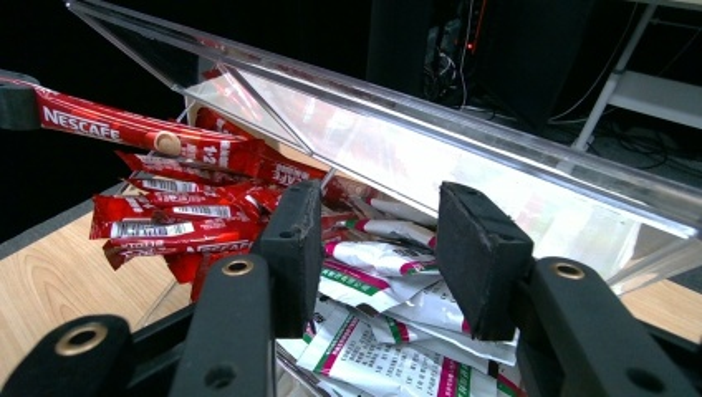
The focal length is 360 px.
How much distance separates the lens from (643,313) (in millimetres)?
383

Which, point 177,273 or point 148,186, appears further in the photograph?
point 148,186

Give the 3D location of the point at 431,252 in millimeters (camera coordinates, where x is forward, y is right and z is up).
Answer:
(191, 43, -28)

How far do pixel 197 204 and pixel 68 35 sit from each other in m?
0.94

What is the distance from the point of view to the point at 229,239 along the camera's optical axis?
194 mm

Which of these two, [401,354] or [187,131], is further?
[187,131]

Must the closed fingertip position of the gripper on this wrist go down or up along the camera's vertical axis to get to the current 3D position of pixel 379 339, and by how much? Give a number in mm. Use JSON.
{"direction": "down", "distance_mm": 56}

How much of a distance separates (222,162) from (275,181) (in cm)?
3.9

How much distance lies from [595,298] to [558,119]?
1.99 m

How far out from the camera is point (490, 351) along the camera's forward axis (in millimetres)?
145

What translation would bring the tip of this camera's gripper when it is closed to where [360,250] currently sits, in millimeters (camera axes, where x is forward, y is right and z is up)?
(66, -4, -17)

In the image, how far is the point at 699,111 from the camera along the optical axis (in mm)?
1328

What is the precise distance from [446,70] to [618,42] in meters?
0.72

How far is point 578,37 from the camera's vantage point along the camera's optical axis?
4.106 feet

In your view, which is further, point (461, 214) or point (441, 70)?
point (441, 70)

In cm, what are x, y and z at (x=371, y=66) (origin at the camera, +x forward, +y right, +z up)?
(151.3, 9.4, 56.0)

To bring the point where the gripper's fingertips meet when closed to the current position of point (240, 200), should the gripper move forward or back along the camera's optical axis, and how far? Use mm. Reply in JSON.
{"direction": "forward", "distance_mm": 91}

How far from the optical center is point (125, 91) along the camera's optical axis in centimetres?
100.1

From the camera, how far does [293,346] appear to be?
0.16 metres

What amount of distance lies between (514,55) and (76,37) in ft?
5.33

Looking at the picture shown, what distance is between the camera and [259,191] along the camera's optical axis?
0.651 feet

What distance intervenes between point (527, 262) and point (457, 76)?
75.28 inches

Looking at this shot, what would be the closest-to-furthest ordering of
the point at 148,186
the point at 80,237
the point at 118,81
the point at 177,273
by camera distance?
the point at 177,273, the point at 148,186, the point at 80,237, the point at 118,81

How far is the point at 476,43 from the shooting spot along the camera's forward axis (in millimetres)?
1800

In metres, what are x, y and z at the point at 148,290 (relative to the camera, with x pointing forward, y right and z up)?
(0.432, -0.244, -0.110)

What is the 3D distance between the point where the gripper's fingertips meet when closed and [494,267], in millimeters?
43

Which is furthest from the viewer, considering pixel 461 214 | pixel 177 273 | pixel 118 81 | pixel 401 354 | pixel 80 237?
pixel 118 81
